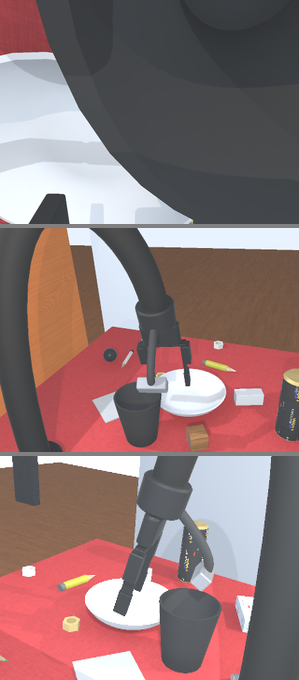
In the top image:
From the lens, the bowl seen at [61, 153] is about 17.0cm away.
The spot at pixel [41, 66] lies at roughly 10.8cm from the camera.
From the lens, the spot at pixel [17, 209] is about 17.4cm away.
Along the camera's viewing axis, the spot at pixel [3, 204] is 16.8cm out.
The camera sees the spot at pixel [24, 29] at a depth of 12.2cm.
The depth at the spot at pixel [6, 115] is 14.3cm.
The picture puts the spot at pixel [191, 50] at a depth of 7.7cm.
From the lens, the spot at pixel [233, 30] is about 11.2cm away.
